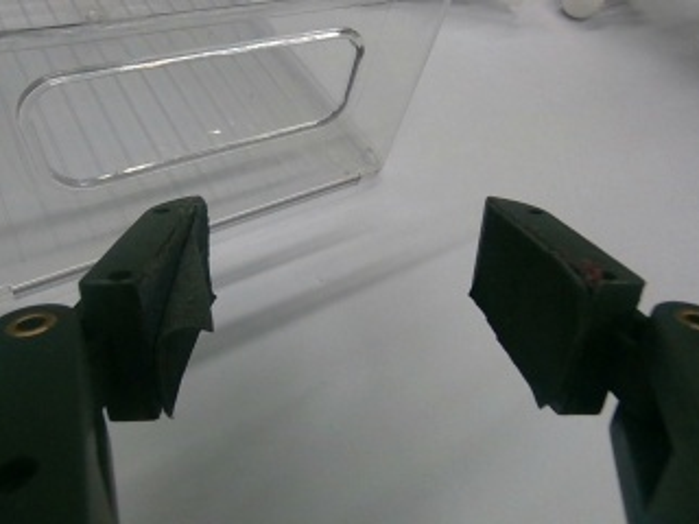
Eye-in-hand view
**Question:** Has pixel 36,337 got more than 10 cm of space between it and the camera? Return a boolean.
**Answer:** False

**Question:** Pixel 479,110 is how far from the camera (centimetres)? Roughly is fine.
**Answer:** 24

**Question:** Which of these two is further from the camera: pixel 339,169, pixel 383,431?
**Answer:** pixel 339,169

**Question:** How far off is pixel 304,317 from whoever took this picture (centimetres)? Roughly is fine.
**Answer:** 15

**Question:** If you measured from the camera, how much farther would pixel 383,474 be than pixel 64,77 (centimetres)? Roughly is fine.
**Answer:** 4

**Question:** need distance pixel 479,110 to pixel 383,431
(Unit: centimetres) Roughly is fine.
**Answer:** 17

